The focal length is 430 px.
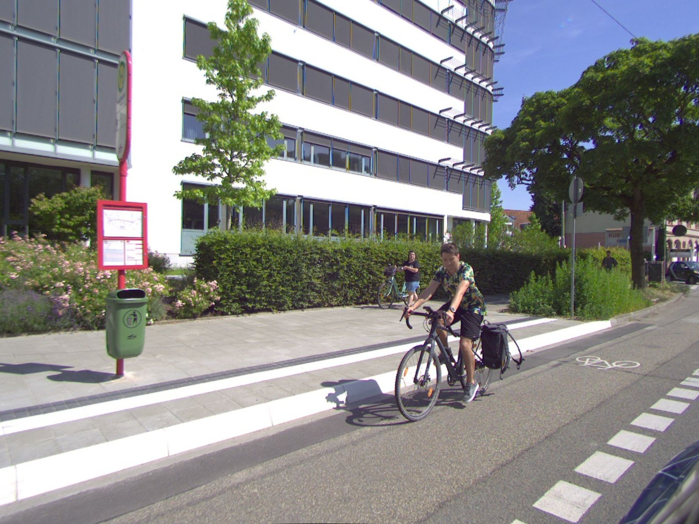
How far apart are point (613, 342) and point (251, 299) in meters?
7.29

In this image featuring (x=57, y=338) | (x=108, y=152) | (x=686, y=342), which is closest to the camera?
(x=57, y=338)

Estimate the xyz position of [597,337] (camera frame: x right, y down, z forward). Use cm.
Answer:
(492, 145, 895)

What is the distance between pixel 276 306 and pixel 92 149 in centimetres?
896

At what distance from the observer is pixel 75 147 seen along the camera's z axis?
44.3ft

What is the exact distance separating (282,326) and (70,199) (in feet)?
22.9

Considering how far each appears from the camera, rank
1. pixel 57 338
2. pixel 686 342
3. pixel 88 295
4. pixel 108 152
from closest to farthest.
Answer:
pixel 57 338 → pixel 88 295 → pixel 686 342 → pixel 108 152

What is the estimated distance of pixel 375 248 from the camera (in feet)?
39.4

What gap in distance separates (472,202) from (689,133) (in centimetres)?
1600

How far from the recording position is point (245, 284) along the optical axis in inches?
376

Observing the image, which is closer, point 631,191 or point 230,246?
point 230,246

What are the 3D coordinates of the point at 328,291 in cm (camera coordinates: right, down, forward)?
(-57, 76, 1138)

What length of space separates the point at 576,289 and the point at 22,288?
12045 mm

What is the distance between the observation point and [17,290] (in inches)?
298

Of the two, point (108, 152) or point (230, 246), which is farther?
point (108, 152)

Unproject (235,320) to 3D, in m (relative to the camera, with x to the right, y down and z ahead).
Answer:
(-2.33, 1.14, 8.73)

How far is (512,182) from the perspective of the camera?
2329 cm

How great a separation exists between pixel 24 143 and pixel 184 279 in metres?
7.62

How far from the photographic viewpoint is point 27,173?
540 inches

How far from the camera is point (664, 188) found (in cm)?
1903

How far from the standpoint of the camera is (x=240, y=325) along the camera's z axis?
813 centimetres

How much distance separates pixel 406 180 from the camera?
25.8 m

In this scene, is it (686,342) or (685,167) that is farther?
(685,167)
